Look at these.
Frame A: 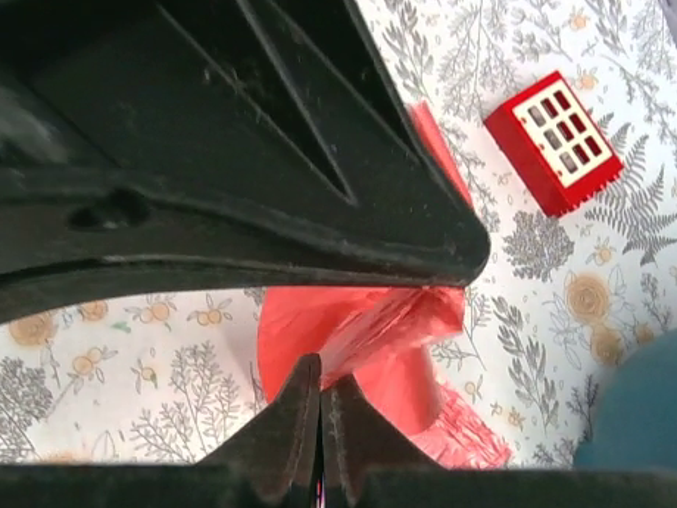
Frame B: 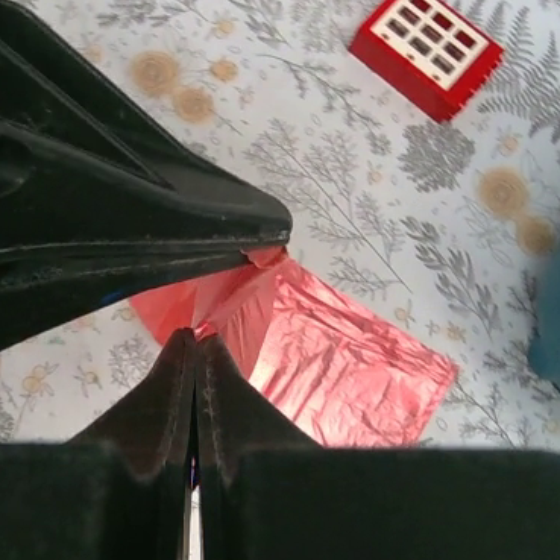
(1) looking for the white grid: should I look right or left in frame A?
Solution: right
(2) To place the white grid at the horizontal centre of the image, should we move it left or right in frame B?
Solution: left
